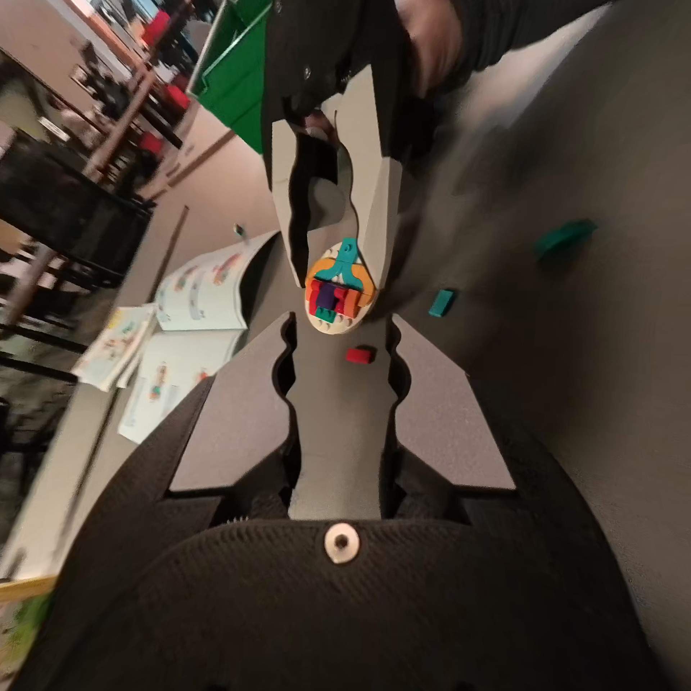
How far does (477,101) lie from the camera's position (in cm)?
22.0

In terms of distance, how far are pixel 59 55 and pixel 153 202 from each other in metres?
4.217

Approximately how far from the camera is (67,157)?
2382 millimetres

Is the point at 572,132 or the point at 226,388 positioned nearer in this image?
the point at 226,388

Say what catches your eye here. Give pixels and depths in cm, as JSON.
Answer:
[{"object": "green bin", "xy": [231, 75], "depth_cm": 31.7}, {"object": "plate", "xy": [338, 323], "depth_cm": 18.5}, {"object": "loose red brick", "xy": [360, 355], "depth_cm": 18.4}]

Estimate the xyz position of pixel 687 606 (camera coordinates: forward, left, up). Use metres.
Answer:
(0.087, -0.103, -0.079)

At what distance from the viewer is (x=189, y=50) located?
3.280 meters

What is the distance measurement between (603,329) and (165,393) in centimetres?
35.3

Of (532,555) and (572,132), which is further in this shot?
(572,132)

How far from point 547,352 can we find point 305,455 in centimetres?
14.5

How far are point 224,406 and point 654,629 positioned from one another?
0.483 ft

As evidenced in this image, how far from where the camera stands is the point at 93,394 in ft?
1.393

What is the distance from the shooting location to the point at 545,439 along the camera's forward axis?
0.398 feet

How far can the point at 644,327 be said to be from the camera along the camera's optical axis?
0.118m

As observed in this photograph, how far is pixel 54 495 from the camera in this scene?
370 mm

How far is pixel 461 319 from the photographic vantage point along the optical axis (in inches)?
6.35

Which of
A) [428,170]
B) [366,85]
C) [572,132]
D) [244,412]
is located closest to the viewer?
[244,412]

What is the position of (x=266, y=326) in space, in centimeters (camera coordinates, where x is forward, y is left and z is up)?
(25.8, 7.1, 1.7)
